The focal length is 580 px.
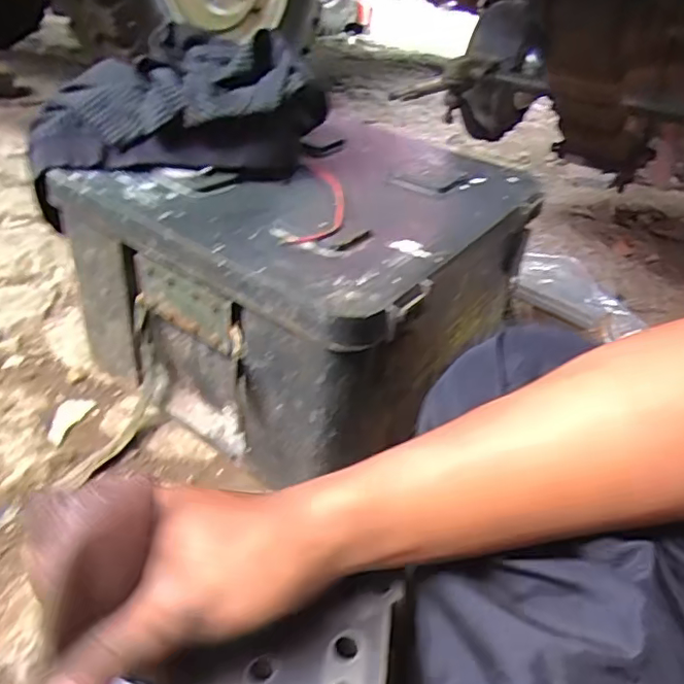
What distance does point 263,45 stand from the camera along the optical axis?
539mm

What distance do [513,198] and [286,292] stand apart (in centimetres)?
29.8

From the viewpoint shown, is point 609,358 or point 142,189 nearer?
point 609,358

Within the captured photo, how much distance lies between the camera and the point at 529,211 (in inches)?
23.22

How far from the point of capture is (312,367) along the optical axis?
426 mm

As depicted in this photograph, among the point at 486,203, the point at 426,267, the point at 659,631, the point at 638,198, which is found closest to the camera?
the point at 659,631

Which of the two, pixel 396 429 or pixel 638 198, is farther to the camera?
pixel 638 198

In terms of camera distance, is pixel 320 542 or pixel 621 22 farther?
pixel 621 22

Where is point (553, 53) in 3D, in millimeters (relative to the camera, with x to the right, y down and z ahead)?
(199, -271, 542)

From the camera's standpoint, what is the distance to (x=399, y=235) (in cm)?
49.2

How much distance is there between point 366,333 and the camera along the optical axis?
1.306 ft

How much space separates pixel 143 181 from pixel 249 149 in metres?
0.100

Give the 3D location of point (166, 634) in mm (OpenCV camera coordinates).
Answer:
(-69, 114, 226)

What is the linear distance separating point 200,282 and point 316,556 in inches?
10.77

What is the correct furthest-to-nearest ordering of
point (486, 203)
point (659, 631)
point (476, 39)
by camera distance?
point (476, 39)
point (486, 203)
point (659, 631)

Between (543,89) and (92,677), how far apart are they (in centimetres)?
84.2

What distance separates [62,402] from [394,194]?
0.404m

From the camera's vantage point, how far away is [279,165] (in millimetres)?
562

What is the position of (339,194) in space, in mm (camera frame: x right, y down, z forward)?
(-2, -135, 529)

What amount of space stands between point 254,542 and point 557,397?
0.508 feet

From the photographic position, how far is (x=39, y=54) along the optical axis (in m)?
1.821

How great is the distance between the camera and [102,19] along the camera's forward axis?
3.583 ft

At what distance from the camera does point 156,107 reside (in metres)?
0.510
